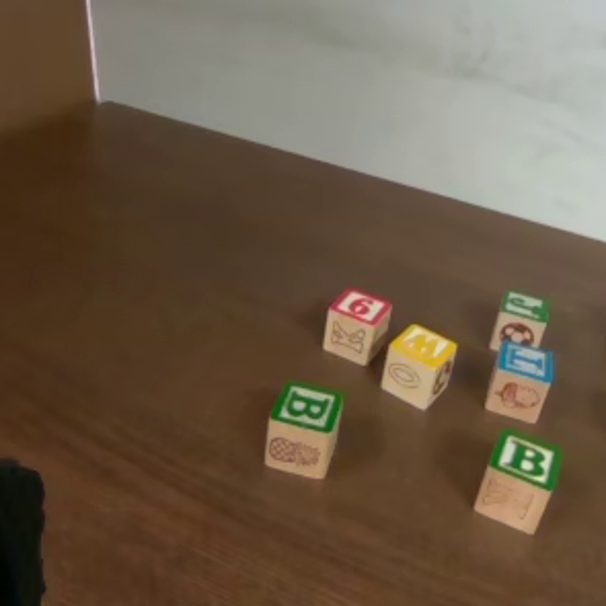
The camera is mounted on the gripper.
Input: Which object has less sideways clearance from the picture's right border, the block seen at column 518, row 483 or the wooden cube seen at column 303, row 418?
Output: the block
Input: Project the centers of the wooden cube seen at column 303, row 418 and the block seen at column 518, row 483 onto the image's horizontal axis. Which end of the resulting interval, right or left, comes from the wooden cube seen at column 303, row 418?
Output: left
